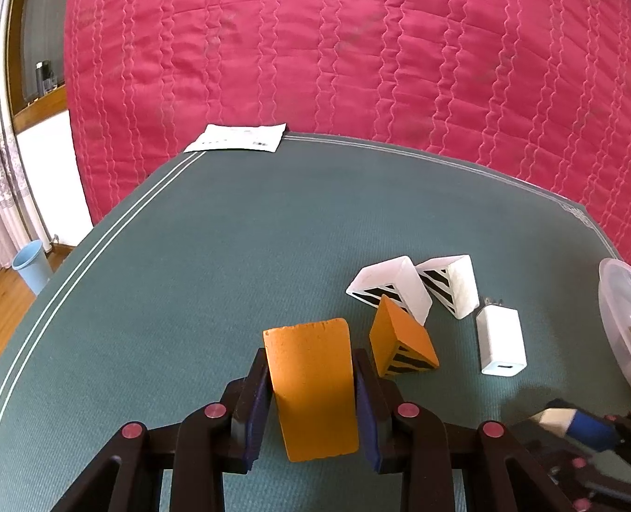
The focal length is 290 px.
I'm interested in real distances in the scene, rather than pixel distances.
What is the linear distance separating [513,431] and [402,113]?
1.523ft

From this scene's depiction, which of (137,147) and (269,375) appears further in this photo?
(137,147)

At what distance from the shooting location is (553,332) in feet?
0.57

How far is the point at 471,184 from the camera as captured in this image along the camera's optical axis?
371 mm

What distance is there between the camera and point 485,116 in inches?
15.56

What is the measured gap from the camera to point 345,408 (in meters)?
0.10

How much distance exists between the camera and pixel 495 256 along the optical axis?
0.24m

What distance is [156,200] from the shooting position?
28.5 cm

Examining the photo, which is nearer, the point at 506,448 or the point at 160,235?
the point at 506,448

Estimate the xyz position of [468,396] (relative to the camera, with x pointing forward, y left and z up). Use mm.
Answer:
(139, -93, -82)

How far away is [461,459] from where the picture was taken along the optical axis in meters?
0.06

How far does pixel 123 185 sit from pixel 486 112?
0.77 meters

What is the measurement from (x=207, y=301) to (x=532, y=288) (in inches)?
11.10

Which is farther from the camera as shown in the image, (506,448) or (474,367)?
(474,367)

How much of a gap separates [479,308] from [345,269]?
0.11 m

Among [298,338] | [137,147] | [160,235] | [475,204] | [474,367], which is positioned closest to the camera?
[298,338]

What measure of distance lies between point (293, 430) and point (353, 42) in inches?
19.52

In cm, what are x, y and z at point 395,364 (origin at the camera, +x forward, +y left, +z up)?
(14.1, -4.3, -5.8)

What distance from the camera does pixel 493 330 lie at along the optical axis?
0.15 metres

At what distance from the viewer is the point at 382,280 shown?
0.18 m

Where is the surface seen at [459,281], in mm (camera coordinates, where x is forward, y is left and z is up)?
(184, -102, -16)

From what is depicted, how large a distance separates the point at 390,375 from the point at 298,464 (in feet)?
0.24

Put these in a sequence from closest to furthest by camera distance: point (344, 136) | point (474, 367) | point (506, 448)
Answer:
point (506, 448), point (474, 367), point (344, 136)
